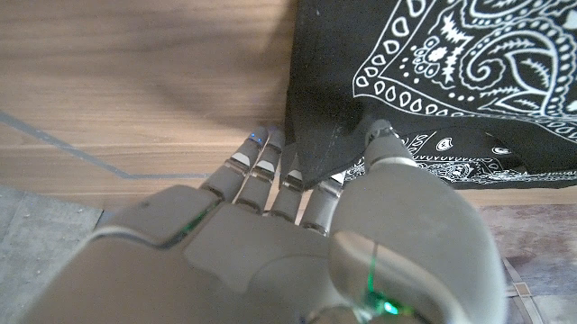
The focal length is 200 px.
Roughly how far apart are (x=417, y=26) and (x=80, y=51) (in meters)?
0.184

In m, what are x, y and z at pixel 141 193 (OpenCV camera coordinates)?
(-0.283, 0.043, 0.377)

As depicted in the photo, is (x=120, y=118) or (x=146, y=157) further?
(x=146, y=157)

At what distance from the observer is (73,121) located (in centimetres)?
17.3

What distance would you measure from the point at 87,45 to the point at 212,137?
0.102 meters

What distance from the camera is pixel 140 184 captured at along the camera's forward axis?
12.81 inches

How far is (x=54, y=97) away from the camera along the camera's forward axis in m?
0.148

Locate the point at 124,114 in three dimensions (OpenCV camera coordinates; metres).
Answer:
(-0.140, -0.042, 0.168)

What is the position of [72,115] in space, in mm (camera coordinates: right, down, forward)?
(-183, -41, 167)

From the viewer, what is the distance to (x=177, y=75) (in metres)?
0.132

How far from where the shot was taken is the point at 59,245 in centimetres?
41.1

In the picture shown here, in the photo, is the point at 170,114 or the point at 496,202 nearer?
the point at 170,114

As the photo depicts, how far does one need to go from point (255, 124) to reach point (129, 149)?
0.153 m

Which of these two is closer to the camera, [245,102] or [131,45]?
[131,45]

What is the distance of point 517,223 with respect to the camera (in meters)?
0.513

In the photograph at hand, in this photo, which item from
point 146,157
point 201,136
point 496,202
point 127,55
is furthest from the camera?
point 496,202

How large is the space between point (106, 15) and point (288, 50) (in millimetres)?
91

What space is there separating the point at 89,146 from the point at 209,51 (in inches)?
7.73

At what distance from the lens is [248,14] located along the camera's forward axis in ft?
0.327

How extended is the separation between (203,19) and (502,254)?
2.330ft

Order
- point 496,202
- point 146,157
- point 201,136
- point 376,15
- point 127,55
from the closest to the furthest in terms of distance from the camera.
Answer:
point 376,15 → point 127,55 → point 201,136 → point 146,157 → point 496,202

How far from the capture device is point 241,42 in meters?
0.113

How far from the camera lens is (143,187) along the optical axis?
0.343 meters
